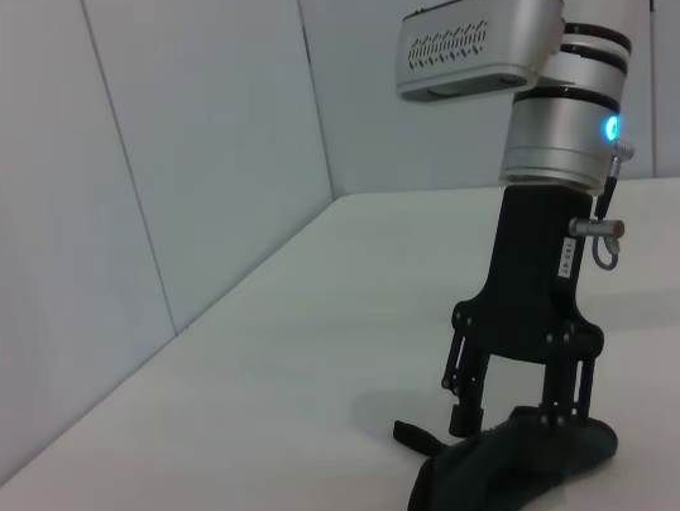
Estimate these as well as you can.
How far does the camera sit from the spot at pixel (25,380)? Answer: about 557mm
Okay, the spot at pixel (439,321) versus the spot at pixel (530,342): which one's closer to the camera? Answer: the spot at pixel (530,342)
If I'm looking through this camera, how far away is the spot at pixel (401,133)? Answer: about 977mm
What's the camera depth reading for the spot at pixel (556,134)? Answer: about 404mm
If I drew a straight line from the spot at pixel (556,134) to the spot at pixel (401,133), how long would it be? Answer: about 581mm
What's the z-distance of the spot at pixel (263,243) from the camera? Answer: about 869mm
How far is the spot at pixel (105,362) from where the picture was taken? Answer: about 632mm
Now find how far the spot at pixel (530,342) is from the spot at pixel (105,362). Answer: about 371mm
